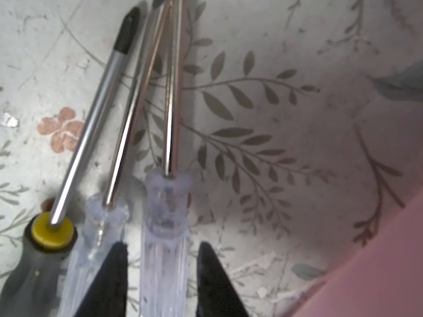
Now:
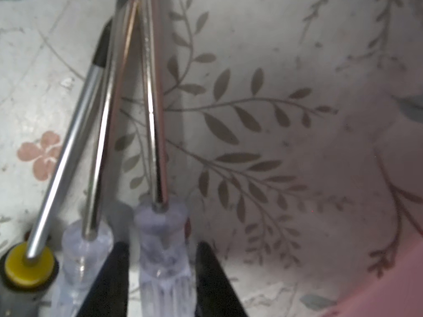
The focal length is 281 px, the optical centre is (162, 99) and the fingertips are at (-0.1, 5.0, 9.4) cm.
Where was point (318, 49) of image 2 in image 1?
[301, 34]
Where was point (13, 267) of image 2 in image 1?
[40, 232]
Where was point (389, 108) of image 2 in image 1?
[366, 87]
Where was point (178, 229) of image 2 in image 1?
[183, 195]
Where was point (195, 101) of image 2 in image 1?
[194, 80]
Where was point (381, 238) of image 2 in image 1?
[364, 209]
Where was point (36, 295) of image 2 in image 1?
[62, 256]
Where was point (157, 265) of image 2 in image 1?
[163, 227]
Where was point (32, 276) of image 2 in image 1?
[57, 240]
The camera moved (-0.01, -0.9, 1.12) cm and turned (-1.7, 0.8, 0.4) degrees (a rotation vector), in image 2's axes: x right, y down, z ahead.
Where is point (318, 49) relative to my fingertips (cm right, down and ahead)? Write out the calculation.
Match in image 1: (301, 34)
Lens distortion: small
With the camera's turn undone = (301, 34) rotated by (1.7, -0.8, -0.4) degrees = (297, 25)
Disparity in y = 25 - 49 = -24 px
Pixels from centre = 25 - 99 = -74 px
Depth = (focal length * move down - pixels from centre * move ahead) / disparity = (281 * (-0.9) - (-74) * 1.12) / (-24) = (-252.9 - (-82.88)) / (-24) = -170.02 / (-24) = 7.1 cm
Right of the camera = (x - centre x) * depth / focal length = (318 - 162) * 7.1 / 281 = 3.9 cm
Down from the camera = (y - centre y) * depth / focal length = (49 - 99) * 7.1 / 281 = -1.3 cm
Offset = (right, down, depth) - fingertips = (3.9, -1.3, 7.1) - (-0.1, 5.0, 9.4) = (4.0, -6.3, -2.3) cm
Would closing now pinch that exact spot? no
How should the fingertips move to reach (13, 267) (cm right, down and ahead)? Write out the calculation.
Match in image 1: (40, 232)
Lens distortion: small
With the camera's turn undone = (40, 232) rotated by (1.7, -0.8, -0.4) degrees = (38, 224)
Disparity in y = 224 - 267 = -43 px
Pixels from centre = 224 - 99 = 125 px
Depth = (focal length * move down - pixels from centre * move ahead) / disparity = (281 * (-0.9) - 125 * 1.12) / (-43) = (-252.9 - 140) / (-43) = -392.9 / (-43) = 9.1 cm
Right of the camera ≈ -4.8 cm
Down from the camera ≈ 5.2 cm
Offset = (right, down, depth) - fingertips = (-4.8, 5.2, 9.1) - (-0.1, 5.0, 9.4) = (-4.7, 0.2, -0.3) cm
Would closing now pinch that exact spot? maybe
